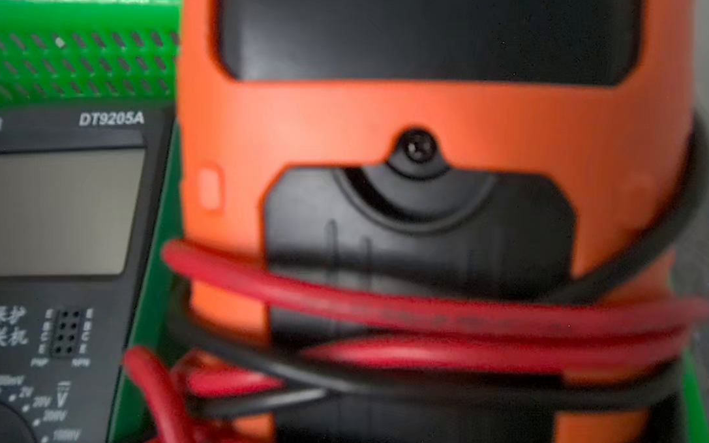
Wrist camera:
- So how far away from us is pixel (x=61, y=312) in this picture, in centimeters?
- around 12.8 centimeters
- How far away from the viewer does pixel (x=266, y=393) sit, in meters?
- around 0.064 meters
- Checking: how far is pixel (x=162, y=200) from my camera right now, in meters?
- around 0.134 meters
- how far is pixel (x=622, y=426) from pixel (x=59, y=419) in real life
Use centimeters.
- around 12.6 centimeters
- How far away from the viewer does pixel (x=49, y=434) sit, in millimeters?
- around 120 millimeters
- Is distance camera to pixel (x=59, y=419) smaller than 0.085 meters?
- no
